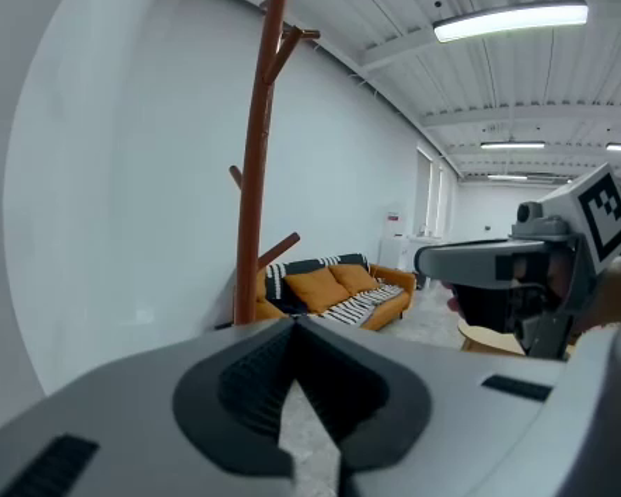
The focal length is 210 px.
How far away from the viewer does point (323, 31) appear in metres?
1.25

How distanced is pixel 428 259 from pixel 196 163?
4.343 ft

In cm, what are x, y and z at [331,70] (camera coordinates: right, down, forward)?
(24.4, -172.8, 165.4)

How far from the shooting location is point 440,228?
204.92 inches

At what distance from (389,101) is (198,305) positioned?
322.4 cm

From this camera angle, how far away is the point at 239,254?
30.3 cm

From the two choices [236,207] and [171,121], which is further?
[236,207]

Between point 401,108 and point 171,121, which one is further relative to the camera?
point 401,108

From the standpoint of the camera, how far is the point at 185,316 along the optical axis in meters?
1.25

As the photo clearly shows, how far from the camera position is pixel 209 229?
1.25 metres

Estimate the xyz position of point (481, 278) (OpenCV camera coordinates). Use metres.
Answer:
(0.139, 0.028, 0.151)

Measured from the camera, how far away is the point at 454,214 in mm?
5700

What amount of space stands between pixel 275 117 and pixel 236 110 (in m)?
0.32

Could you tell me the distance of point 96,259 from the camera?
0.82 metres

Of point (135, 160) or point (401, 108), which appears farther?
point (401, 108)

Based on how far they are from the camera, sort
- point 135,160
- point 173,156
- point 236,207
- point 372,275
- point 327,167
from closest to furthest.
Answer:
point 135,160 < point 173,156 < point 236,207 < point 327,167 < point 372,275

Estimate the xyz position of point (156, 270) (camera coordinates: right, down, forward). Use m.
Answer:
(-0.896, 0.152, 1.069)

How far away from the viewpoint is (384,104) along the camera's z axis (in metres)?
2.36

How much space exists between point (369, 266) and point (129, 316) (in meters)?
2.22

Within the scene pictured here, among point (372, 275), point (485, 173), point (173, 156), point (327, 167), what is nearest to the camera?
point (173, 156)

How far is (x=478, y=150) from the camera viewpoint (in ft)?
11.94

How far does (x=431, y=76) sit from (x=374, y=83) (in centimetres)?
72.0

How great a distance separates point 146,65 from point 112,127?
42.5 centimetres
